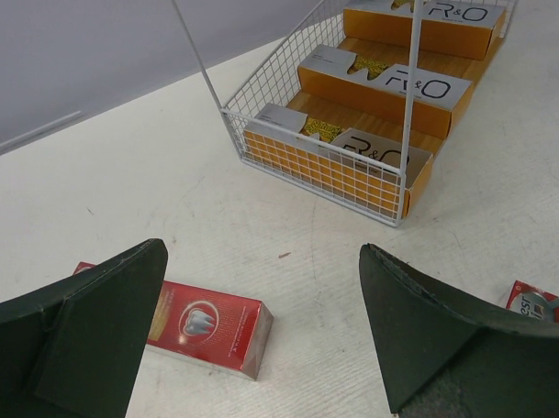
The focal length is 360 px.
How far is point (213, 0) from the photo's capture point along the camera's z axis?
53.0 cm

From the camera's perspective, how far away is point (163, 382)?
1.005 feet

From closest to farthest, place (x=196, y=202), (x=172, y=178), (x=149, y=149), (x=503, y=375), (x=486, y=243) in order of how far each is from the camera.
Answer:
(x=503, y=375) → (x=486, y=243) → (x=196, y=202) → (x=172, y=178) → (x=149, y=149)

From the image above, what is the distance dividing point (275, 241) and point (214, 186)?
109 mm

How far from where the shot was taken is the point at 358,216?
1.175ft

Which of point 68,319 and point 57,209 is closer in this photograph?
point 68,319

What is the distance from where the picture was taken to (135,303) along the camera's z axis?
0.386 feet

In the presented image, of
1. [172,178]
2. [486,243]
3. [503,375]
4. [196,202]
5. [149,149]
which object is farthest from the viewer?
[149,149]

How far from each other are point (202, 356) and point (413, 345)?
0.21 m

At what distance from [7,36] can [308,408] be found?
0.58 metres

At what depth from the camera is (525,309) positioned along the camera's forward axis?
0.25m

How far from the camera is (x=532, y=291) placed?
9.89 inches

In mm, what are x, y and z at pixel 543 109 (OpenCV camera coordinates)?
(280, -106, 383)

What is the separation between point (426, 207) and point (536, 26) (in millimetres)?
312

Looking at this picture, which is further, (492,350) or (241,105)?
(241,105)

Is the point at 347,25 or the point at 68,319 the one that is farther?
the point at 347,25

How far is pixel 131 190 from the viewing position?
443 millimetres

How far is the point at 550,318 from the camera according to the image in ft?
0.79

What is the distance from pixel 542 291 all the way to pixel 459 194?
122 mm

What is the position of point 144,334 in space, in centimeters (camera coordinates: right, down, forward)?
(-4.8, 4.4, 12.6)

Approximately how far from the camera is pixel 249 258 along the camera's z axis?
1.169ft

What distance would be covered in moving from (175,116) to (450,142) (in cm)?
35.4

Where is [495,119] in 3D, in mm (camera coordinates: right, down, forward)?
(232, -96, 389)
